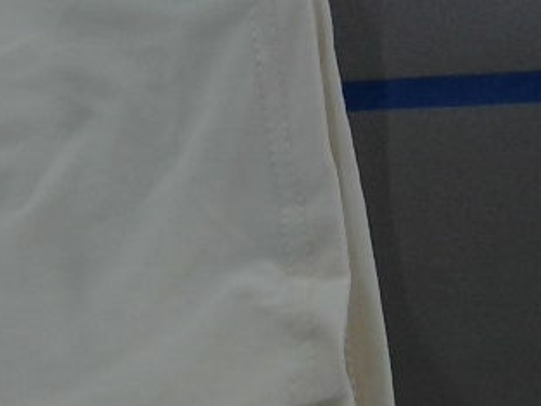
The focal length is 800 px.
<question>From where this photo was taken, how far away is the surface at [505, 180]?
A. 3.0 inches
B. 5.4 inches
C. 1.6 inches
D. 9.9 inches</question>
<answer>D</answer>
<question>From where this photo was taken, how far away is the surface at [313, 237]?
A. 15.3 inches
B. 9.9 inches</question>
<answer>B</answer>
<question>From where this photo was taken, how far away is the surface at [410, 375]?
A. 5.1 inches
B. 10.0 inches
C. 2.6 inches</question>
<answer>B</answer>
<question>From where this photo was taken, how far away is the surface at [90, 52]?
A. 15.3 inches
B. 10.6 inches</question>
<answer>B</answer>
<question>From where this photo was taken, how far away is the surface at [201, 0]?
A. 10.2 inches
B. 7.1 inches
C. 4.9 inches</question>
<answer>A</answer>
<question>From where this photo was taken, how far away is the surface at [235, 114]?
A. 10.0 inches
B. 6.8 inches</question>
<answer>A</answer>
